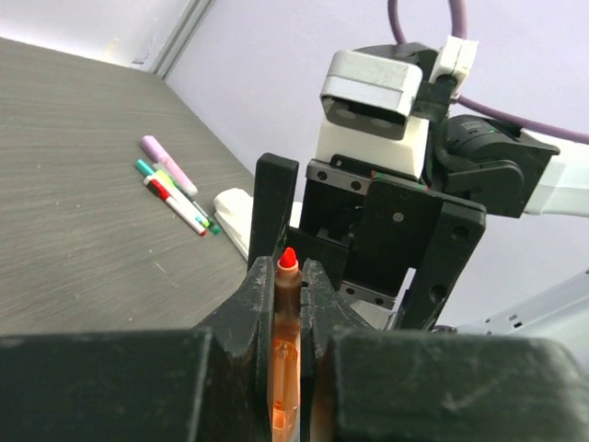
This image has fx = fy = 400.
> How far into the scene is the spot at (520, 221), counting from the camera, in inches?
26.2
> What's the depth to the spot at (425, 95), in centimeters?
17.9
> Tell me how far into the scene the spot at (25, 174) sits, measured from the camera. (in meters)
0.415
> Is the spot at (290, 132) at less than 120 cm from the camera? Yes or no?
yes
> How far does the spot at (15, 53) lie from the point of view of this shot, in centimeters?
56.1
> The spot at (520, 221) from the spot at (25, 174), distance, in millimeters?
712
